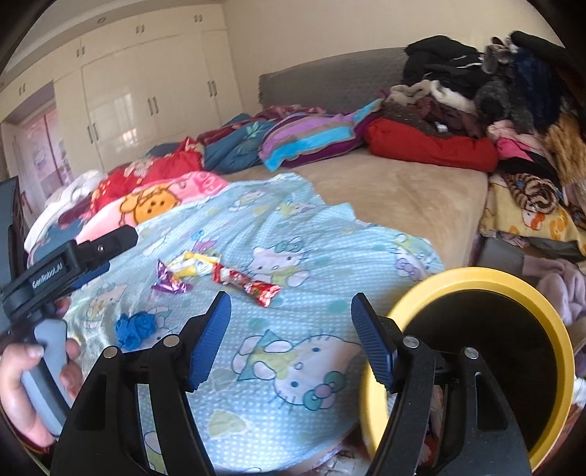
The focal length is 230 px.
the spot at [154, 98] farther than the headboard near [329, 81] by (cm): 51.2
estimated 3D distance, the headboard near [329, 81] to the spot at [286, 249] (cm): 163.6
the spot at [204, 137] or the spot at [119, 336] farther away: spot at [204, 137]
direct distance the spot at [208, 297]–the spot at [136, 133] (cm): 272.4
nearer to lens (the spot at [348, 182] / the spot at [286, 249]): spot at [286, 249]
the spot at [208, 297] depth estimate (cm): 28.9
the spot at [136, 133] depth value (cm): 195.1
